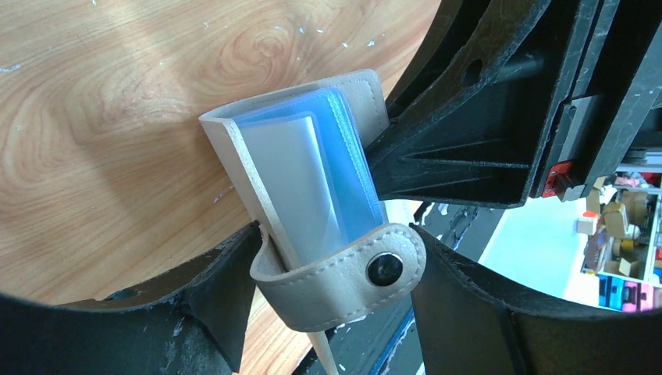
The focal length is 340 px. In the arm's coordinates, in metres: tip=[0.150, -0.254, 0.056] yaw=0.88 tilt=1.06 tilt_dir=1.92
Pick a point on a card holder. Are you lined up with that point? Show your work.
Card holder: at (339, 263)
Spot straight below the gripper: (271, 218)
Gap right in the image ≈ -0.038 m, ignoring height (the point only appears right of the landing spot because of the viewpoint)
Gap up in the image ≈ 0.001 m
Image right, in the arm's axes = (cos(yaw), sin(yaw)) = (cos(0.88), sin(0.88)) = (0.637, 0.771)
Image up, in the arm's axes = (-sin(yaw), cos(yaw)) = (-0.771, 0.637)
Move = gap right × image right + gap up × image up = -0.038 × (0.637, 0.771) + 0.001 × (-0.771, 0.637) = (-0.025, -0.029) m
Target = tip + move = (0.150, -0.254) + (-0.025, -0.029) = (0.125, -0.283) m
Distance to move = √((-0.025)² + (-0.029)²) = 0.038 m
Lined up (within 0.02 m)? 0.038 ≥ 0.02, so no
